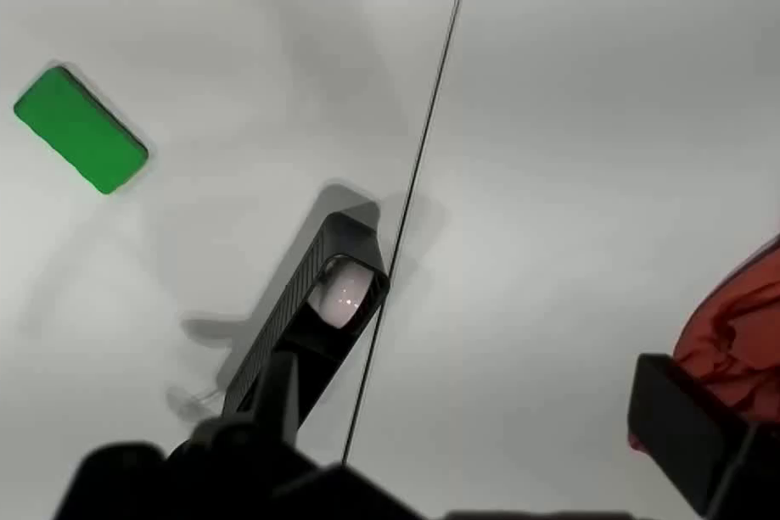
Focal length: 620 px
1. How about the green eraser, does it exceed 30 millimetres across? (Y/N)
Y
2. Estimate the camera's range to the green eraser.
~528 millimetres
